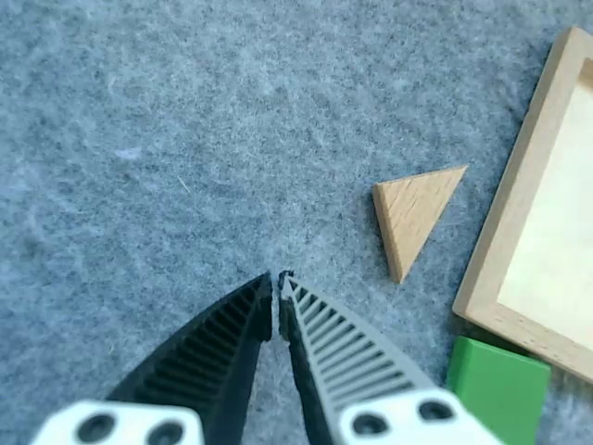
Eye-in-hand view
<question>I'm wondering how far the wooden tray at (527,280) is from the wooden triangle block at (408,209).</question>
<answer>55 millimeters</answer>
